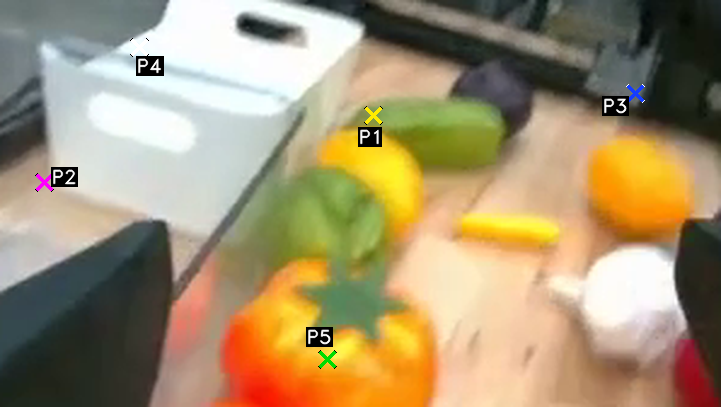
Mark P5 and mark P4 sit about 12.8 in from each other.
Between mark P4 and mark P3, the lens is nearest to mark P4.
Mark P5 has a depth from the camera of 11.1 in.
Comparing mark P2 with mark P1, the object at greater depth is mark P1.
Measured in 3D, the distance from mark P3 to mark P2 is 21.2 in.
